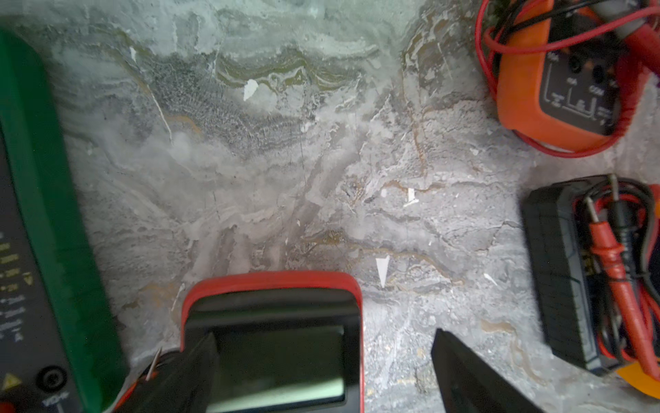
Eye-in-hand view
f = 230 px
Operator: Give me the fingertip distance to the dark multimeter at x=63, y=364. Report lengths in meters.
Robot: approximately 0.111 meters
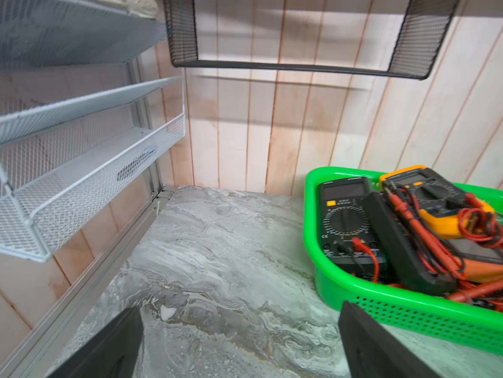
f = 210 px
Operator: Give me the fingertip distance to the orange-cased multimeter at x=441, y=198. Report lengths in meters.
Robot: approximately 0.311 meters
